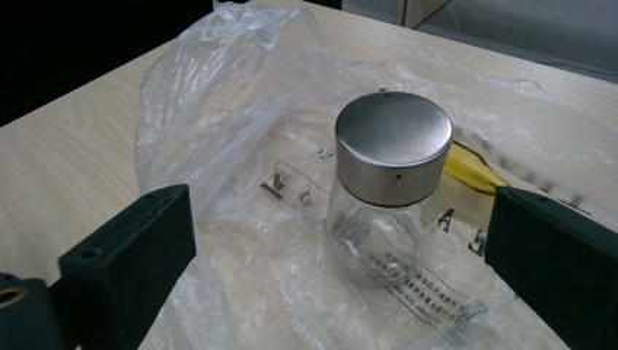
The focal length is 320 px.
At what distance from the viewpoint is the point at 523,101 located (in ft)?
0.56

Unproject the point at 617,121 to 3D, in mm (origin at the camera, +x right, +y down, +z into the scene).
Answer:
(268, -46, 274)

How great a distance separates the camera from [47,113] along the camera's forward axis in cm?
36.2

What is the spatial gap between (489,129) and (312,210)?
123mm

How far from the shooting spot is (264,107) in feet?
0.90

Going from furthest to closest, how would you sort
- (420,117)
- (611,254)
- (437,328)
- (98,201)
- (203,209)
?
1. (98,201)
2. (203,209)
3. (437,328)
4. (420,117)
5. (611,254)

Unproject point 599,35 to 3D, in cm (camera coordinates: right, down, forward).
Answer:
(138.5, -66.1, 150.1)

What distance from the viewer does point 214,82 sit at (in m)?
0.19

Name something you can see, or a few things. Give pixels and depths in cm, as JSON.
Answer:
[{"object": "brushed-metal screw lid", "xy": [389, 190], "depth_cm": 13.3}, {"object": "yellow strip", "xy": [465, 168], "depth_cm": 22.9}]

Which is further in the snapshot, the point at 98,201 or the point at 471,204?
the point at 98,201

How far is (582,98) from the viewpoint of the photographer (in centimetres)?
29.8

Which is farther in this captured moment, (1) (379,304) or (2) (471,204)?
(2) (471,204)

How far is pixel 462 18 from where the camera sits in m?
1.73

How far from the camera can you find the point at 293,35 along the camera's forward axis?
0.26 meters

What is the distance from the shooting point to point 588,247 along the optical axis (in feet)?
0.21

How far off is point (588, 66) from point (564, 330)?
1824mm

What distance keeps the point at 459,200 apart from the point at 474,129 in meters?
0.06

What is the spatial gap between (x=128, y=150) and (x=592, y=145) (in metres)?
0.35
